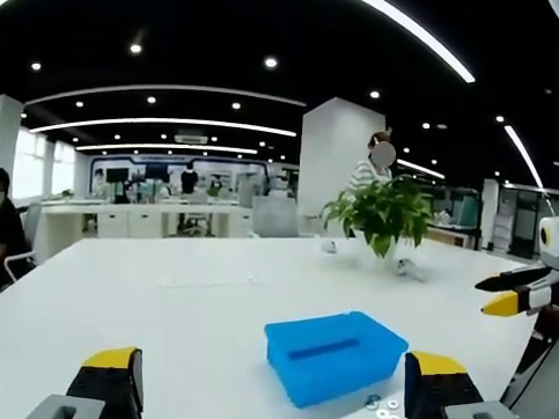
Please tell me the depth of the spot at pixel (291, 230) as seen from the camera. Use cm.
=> 228.9 centimeters
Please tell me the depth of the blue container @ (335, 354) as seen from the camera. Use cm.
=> 31.1 centimeters
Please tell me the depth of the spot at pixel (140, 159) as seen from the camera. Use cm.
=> 480.2 centimeters
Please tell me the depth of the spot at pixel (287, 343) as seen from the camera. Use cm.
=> 30.9 centimeters
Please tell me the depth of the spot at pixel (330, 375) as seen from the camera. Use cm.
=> 20.8 centimeters
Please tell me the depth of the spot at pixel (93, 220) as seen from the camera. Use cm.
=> 301.4 centimeters
